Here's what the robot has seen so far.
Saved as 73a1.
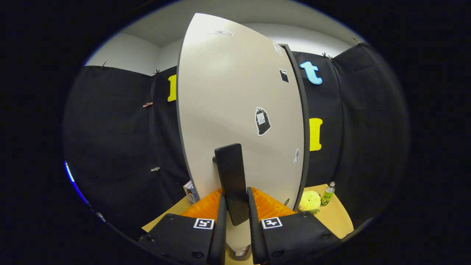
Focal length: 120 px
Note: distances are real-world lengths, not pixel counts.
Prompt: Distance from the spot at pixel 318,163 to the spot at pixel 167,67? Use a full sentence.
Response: From the spot at pixel 167,67 to the spot at pixel 318,163 it is 69.7 in.

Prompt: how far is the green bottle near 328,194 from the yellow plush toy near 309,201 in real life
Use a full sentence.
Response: The green bottle near 328,194 lies at a distance from the yellow plush toy near 309,201 of about 4.9 in.

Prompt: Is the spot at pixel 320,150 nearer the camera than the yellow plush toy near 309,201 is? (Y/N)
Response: N.

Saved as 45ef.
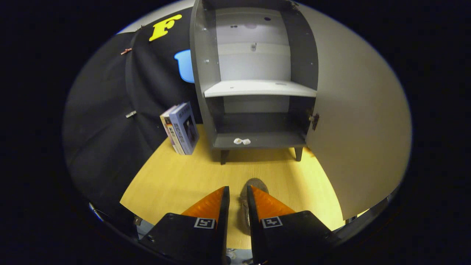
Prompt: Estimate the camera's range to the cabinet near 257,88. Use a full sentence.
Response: Measured from the camera, the cabinet near 257,88 is 11.7 in away.

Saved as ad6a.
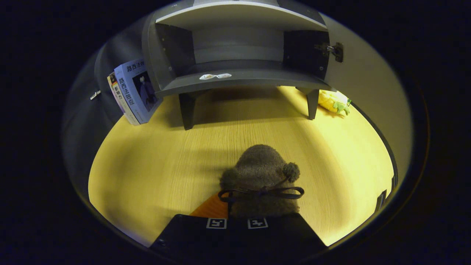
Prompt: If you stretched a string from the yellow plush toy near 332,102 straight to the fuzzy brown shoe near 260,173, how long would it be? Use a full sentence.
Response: From the yellow plush toy near 332,102 to the fuzzy brown shoe near 260,173 it is 14.9 in.

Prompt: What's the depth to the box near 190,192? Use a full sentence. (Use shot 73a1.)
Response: Relative to the camera, the box near 190,192 sits at a depth of 22.6 in.

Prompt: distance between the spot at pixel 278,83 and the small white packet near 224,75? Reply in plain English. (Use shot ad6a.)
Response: Straight-line distance, the spot at pixel 278,83 to the small white packet near 224,75: 3.8 in.

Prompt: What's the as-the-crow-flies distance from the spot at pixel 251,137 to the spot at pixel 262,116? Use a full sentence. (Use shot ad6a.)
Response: The segment joining the spot at pixel 251,137 and the spot at pixel 262,116 has a length of 3.4 in.

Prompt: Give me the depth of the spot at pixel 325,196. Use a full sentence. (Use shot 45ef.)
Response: The spot at pixel 325,196 has a depth from the camera of 11.9 in.

